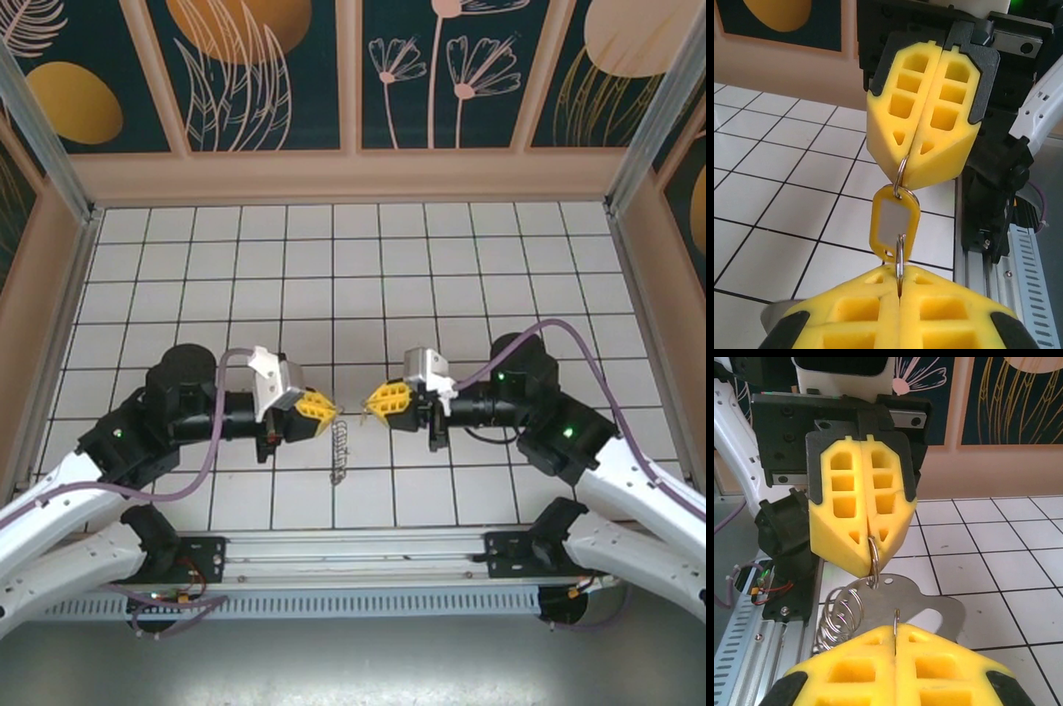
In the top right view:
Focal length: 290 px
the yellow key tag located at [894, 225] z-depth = 126 mm
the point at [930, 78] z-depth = 126 mm
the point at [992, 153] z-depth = 399 mm
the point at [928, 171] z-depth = 120 mm
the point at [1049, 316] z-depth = 365 mm
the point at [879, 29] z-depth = 153 mm
